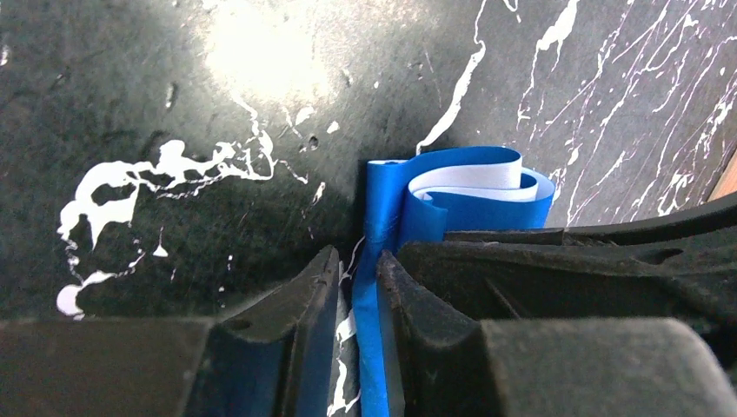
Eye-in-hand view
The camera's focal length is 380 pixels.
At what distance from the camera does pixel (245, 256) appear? 13.5 centimeters.
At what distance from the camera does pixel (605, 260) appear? 9.4 centimeters.
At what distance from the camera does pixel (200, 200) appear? 12.1 centimeters.
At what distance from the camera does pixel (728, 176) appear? 29.6 centimeters.
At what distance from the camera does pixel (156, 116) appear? 10.8 centimeters.
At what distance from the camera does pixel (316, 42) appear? 12.3 centimeters.
